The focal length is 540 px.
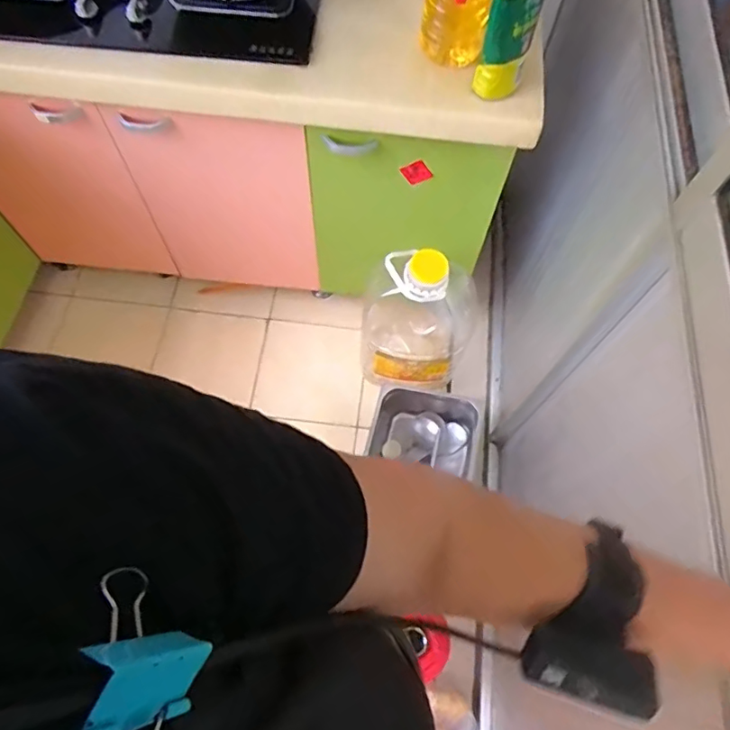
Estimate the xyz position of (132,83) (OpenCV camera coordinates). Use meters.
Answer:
(-0.415, -0.502, 0.971)

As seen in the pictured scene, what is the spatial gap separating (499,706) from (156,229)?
1435 mm

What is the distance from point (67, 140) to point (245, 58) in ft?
1.566

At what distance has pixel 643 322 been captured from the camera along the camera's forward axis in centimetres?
76.1

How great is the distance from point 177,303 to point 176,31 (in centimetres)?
79.5

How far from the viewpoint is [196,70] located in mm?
948

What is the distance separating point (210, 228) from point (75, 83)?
0.522m

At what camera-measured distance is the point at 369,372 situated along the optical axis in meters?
1.569

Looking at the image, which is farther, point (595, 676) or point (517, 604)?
point (517, 604)

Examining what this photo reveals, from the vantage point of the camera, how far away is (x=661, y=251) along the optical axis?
690 millimetres

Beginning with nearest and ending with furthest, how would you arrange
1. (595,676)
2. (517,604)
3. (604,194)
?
(595,676) < (517,604) < (604,194)

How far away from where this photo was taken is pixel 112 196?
4.452ft

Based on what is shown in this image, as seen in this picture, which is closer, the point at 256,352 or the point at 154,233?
the point at 154,233

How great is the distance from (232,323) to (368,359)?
0.453 m

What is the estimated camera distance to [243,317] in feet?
5.480

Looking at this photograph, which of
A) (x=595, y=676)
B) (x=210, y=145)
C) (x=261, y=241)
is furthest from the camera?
(x=261, y=241)

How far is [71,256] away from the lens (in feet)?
4.994

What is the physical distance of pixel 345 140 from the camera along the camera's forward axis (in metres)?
1.052

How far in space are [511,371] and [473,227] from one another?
45.8 cm

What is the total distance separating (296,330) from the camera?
1.683 m

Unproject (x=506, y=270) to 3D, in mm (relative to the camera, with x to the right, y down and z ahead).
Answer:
(419, -278, 1608)

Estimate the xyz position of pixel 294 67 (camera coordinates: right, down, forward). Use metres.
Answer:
(-0.126, -0.531, 0.971)

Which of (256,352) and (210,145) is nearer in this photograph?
(210,145)
